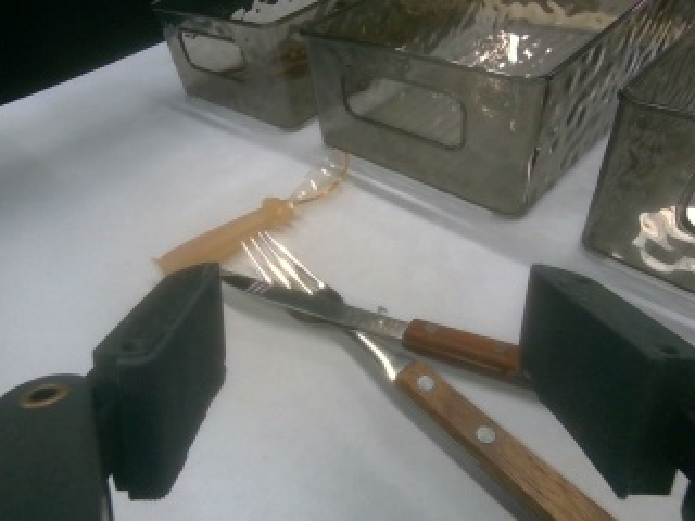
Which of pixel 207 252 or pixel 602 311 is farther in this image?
pixel 207 252

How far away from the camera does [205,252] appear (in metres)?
0.252

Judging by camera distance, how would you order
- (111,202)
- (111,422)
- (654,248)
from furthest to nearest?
(111,202) > (654,248) > (111,422)

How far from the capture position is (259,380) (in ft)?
0.651

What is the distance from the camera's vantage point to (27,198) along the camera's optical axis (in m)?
0.325

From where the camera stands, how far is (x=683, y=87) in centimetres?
23.8

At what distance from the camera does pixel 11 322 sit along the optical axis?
0.786 feet

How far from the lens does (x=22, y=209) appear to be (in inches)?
12.46

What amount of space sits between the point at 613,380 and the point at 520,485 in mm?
87

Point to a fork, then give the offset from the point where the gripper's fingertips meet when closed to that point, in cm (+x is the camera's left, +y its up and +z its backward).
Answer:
(478,433), offset (-4.0, -5.3, -5.0)

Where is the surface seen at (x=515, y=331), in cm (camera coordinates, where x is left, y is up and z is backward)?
(-7.1, -3.0, -20.2)

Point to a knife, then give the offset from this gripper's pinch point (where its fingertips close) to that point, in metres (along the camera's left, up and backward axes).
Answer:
(463, 348), offset (-0.041, -0.028, -0.074)

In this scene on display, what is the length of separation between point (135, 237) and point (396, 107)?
171 millimetres

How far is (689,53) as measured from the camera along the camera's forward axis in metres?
0.220

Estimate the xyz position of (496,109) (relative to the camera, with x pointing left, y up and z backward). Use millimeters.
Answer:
(-67, 68, -215)

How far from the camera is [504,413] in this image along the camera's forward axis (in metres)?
0.176

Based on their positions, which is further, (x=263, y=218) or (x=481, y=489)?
(x=263, y=218)

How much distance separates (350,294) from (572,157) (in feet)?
0.487

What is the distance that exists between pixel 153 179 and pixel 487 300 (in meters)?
0.239
